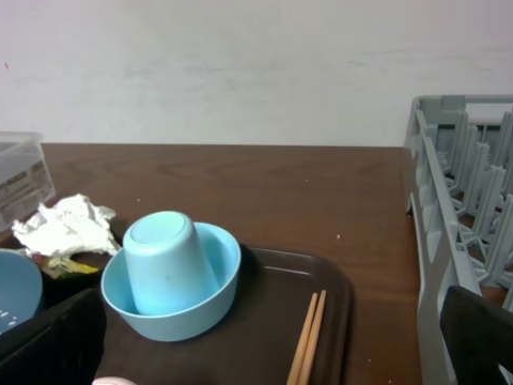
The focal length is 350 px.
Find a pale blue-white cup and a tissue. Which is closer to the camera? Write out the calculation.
Pale blue-white cup: at (172, 277), depth ≈ 26.7 cm
Tissue: at (67, 230), depth ≈ 39.1 cm
Depths: 26.7 < 39.1
Closer: pale blue-white cup
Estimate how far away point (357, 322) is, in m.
0.293
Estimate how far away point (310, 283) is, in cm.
33.2
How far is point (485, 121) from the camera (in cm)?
48.6
